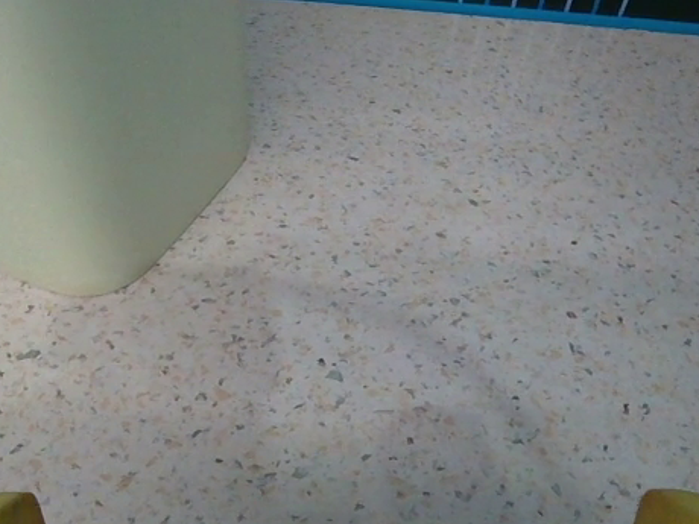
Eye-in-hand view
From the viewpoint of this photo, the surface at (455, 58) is 35.2 centimetres away.
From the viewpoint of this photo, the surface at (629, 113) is 32.4 centimetres away.
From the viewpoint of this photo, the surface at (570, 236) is 25.1 centimetres away.
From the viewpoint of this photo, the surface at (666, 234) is 25.6 centimetres away.
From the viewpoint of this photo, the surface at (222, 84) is 22.9 centimetres away.
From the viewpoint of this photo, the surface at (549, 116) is 31.6 centimetres away.
